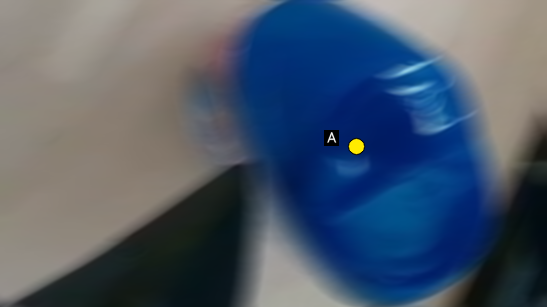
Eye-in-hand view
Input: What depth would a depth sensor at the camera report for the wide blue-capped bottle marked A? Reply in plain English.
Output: Depth: 11.1 centimeters.
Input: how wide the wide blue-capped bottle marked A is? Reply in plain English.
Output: About 4.3 centimeters across.
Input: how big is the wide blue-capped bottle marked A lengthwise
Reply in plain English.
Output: About 6.6 centimeters, I think.
